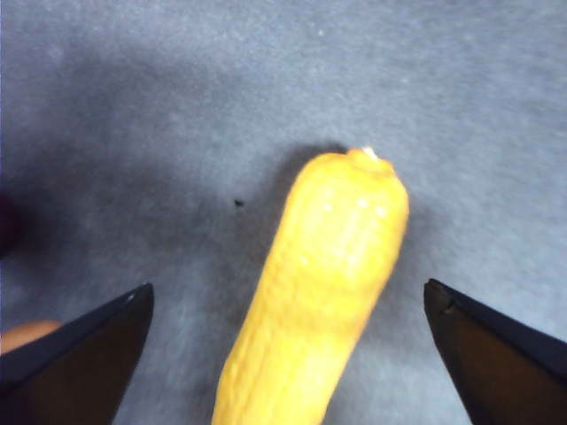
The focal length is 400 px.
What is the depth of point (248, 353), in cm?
13.3
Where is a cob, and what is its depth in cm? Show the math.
Pixel: (320, 283)
Edges: (260, 274), (370, 315)
Span in the image = sqrt((370 - 260)^2 + (315 - 274)^2) = 117 px
Actual span: about 3.9 cm
Depth = focal length * actual span / span in the image = 400 * 3.9 / 117 = 13.3 cm
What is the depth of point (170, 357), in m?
0.174
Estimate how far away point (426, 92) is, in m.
0.160
